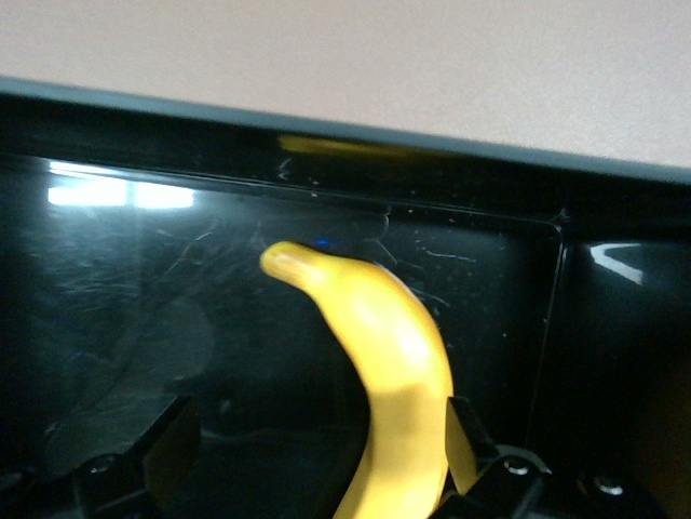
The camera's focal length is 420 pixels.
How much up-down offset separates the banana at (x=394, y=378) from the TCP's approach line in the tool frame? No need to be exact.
Up 2 centimeters.
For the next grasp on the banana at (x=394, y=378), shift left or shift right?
Right.
